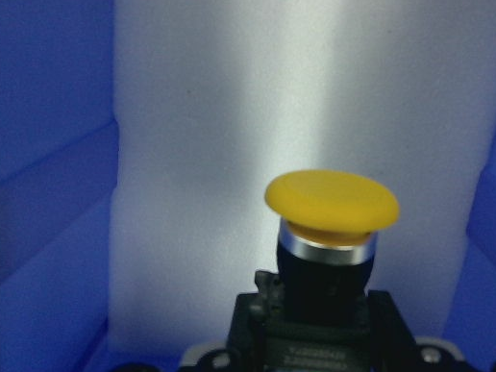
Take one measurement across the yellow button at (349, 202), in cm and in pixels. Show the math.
True size ≈ 4.3 cm
Edge pixels: (265, 195), (398, 207)
Size in pixels = sqrt((398 - 265)^2 + (207 - 195)^2) = 134 px
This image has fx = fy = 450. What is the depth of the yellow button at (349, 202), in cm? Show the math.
Distance = focal length * true size / size in pixels = 450 * 4.3 / 134 = 14.4 cm
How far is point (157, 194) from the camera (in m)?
0.221
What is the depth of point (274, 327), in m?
0.134
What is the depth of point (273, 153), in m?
0.213
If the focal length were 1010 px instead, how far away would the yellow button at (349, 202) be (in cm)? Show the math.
Distance = focal length * true size / size in pixels = 1010 * 4.3 / 134 = 32.4 cm
